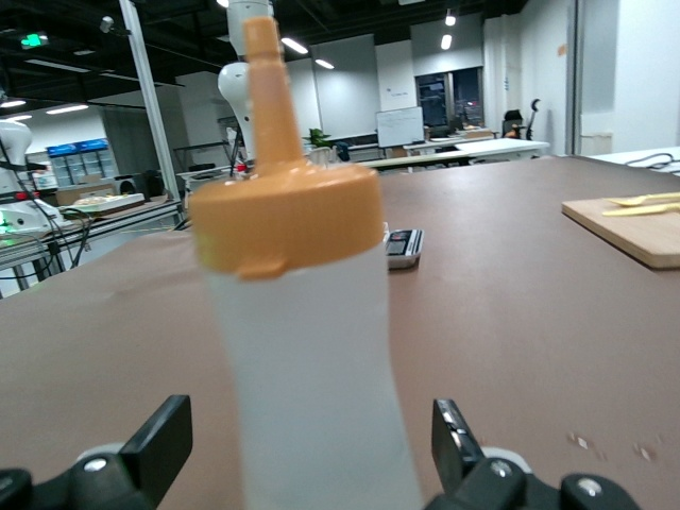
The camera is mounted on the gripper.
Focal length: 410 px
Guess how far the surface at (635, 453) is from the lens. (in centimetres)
20.2
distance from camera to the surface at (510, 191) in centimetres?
97.2
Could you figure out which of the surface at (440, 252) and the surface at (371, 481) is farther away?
surface at (440, 252)
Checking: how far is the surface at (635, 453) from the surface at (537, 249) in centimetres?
36.5
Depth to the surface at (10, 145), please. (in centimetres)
139.3
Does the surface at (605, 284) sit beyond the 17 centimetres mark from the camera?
Yes.
